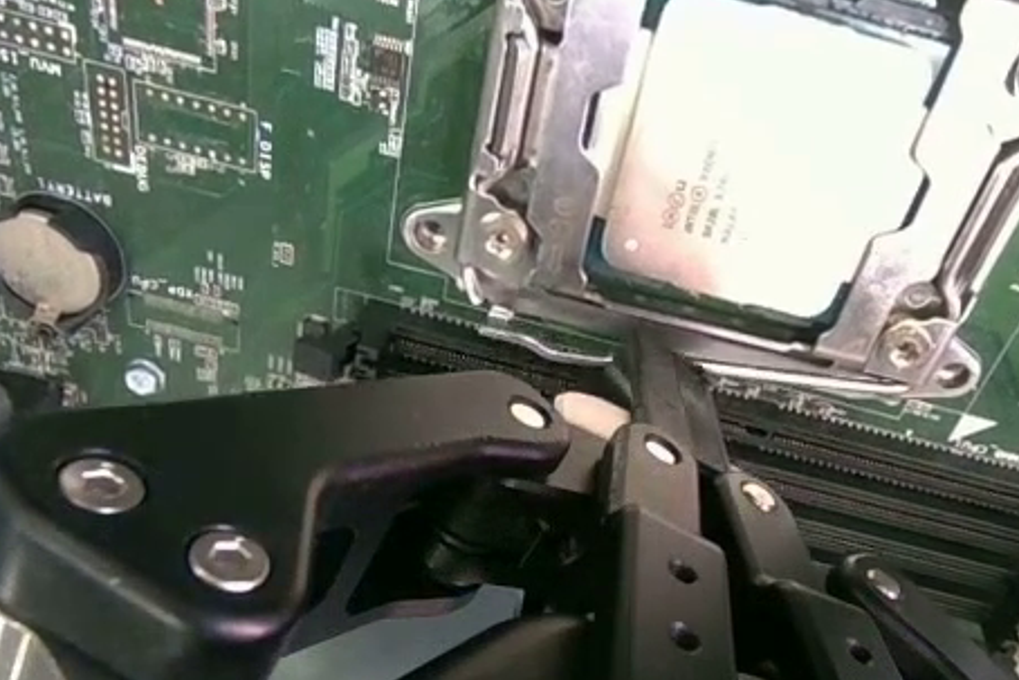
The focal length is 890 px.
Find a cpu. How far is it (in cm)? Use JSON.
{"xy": [775, 140], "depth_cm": 12.9}
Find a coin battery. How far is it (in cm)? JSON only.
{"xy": [46, 265], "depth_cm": 15.8}
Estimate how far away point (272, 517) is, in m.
0.076
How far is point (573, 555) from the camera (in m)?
0.108
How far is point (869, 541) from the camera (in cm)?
18.0
